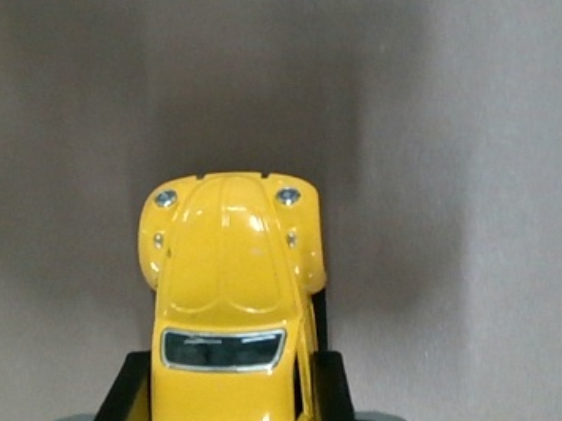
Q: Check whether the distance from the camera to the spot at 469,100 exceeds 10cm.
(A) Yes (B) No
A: (A)
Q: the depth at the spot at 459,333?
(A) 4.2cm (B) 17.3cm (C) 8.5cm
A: (B)
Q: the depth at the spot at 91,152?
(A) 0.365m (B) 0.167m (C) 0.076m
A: (B)
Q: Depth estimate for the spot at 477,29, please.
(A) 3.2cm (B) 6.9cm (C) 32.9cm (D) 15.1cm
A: (D)
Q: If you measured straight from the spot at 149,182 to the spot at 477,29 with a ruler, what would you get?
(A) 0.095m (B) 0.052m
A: (A)
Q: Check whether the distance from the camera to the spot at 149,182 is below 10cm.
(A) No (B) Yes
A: (A)
